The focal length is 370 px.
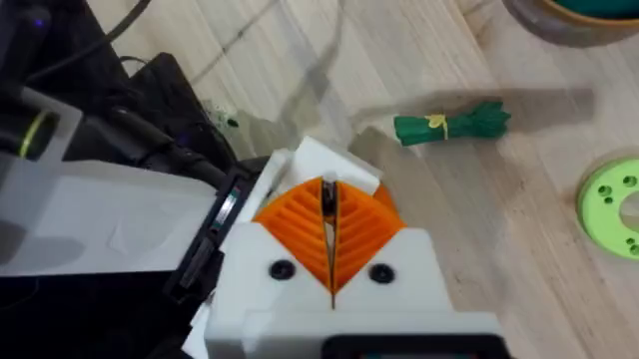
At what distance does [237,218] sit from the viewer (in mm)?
213

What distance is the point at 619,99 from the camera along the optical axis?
31.0 centimetres

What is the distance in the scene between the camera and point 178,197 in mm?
199

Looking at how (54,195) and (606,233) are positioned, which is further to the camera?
(606,233)

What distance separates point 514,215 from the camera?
13.81 inches

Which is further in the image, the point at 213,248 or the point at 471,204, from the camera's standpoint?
the point at 471,204

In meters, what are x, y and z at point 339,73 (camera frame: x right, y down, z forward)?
(0.016, -0.104, 0.375)

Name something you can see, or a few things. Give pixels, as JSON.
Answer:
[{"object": "yellow band", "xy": [436, 122]}, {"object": "thin dark screw", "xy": [327, 197]}]

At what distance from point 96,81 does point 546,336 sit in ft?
1.903

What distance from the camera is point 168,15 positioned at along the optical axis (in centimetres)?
41.9

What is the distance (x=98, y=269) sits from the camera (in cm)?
18.4

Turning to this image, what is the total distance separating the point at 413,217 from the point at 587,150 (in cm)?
16.5

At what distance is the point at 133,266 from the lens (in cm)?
19.8

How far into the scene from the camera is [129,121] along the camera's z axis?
243 millimetres

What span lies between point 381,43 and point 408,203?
0.536 ft

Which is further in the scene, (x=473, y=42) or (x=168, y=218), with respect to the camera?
(x=473, y=42)

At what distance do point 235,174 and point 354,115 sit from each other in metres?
0.196

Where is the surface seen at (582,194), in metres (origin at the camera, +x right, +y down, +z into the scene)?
(0.227, 0.018, 0.321)
